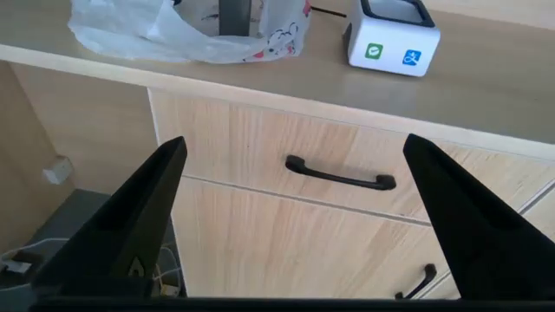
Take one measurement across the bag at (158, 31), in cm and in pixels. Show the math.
Real size ≈ 26.0 cm
Endpoints: (73, 31), (305, 31)
Apparent size = 305 - 73 = 232 px
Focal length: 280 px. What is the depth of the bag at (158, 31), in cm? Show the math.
Depth = focal length · real size / apparent size = 280 · 26.0 / 232 = 31.4 cm
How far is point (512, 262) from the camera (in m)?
0.068
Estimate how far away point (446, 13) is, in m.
0.591
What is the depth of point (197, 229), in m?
0.457
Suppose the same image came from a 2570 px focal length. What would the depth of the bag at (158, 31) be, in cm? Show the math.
Depth = focal length · real size / apparent size = 2570 · 26.0 / 232 = 288.0 cm
